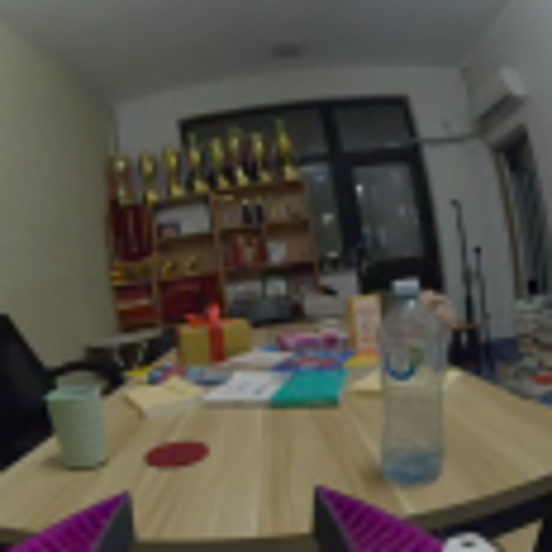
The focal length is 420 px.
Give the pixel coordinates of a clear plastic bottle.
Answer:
(416,392)

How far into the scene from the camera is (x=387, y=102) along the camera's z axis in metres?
4.029

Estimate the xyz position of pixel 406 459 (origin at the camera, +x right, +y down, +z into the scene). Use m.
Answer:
(0.145, 0.188, 0.398)

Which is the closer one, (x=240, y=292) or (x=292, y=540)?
(x=292, y=540)

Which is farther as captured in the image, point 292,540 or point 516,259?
point 516,259

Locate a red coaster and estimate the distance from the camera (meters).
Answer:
(178, 449), 0.567 meters

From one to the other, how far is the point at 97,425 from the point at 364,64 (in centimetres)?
433.7

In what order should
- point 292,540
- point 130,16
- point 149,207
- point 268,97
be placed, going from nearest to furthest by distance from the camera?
point 292,540 < point 130,16 < point 149,207 < point 268,97

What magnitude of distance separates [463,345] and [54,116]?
4.236 m

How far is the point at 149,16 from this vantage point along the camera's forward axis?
8.387 ft

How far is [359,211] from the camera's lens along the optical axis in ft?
13.235

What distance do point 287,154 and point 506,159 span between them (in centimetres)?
240.2

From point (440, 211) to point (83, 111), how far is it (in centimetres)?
353.2

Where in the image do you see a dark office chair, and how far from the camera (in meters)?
(2,373), 1.525 meters

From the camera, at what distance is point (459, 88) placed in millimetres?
3987

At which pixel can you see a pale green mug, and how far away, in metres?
[78,416], 0.494 metres

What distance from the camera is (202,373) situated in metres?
1.053

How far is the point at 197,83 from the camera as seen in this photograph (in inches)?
152.96

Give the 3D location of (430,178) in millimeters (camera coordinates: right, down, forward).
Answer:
(1604, -1036, 4010)

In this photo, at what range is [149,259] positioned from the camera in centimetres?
367.2

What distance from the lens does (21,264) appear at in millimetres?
2266

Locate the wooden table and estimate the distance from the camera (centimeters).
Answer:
(259, 487), 43.4 centimeters
